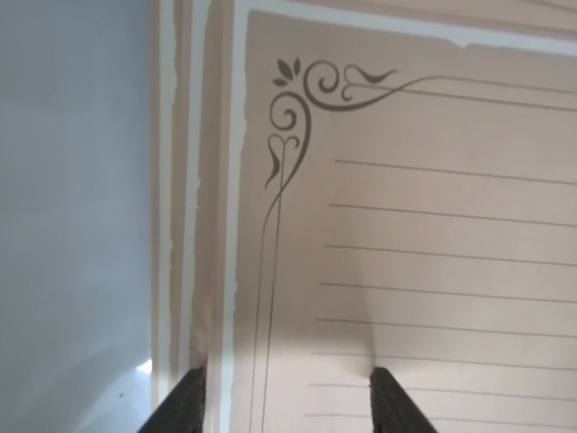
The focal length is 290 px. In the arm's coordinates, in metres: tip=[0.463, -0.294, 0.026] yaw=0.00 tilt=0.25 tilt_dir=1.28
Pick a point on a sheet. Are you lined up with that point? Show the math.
Sheet: at (459, 235)
Going straight down, the gripper lands at: (288, 383)
Error right in the picture ≈ 0.051 m
Error up in the picture ≈ 0.047 m
Picture right, in the arm's axes = (cos(yaw), sin(yaw)) = (cos(0.00), sin(0.00)) = (1.000, 0.000)
Picture up, in the arm's axes = (-sin(yaw), cos(yaw)) = (0.000, 1.000)
Move = error right × picture right + error up × picture up = 0.051 × (1.000, 0.000) + 0.047 × (0.000, 1.000) = (0.051, 0.047) m
Target = tip + move = (0.463, -0.294) + (0.051, 0.047) = (0.514, -0.247) m
Distance to move = √(0.051² + 0.047²) = 0.069 m
Lined up (within 0.02 m)? 0.069 ≥ 0.02, so no
